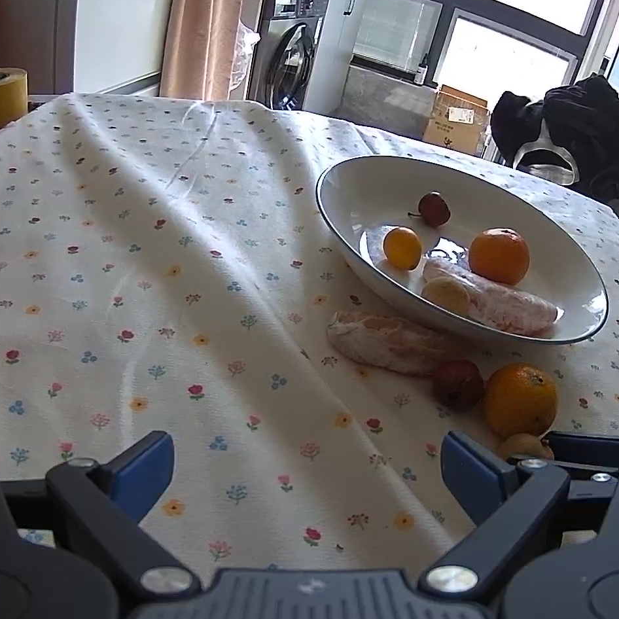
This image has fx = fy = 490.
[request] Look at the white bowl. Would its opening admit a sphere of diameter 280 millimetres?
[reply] Nope
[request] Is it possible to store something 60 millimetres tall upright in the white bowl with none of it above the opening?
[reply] Nope
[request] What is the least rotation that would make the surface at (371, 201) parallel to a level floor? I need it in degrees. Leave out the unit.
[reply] 38
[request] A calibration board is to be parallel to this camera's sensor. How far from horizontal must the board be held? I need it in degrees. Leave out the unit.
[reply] 50
